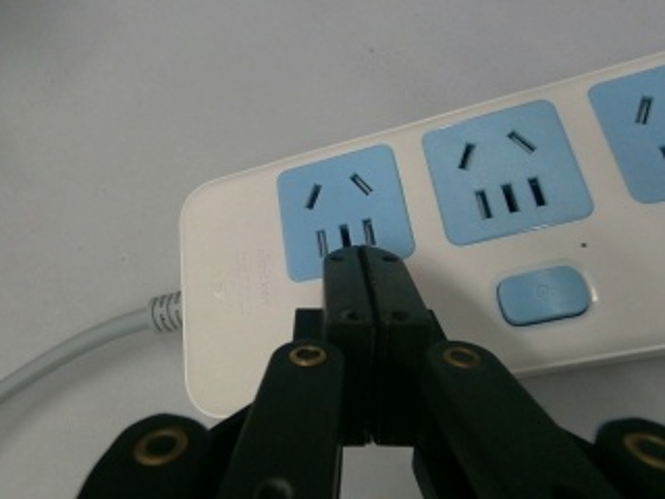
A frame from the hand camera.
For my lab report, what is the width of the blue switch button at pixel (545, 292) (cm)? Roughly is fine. I'd say 1 centimetre.
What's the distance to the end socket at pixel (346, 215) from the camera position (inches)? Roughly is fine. I'd estimate 5 inches.
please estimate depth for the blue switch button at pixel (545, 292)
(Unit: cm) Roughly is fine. Maybe 10 centimetres.
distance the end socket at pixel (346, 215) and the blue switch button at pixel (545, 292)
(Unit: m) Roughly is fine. Just about 0.05 metres.
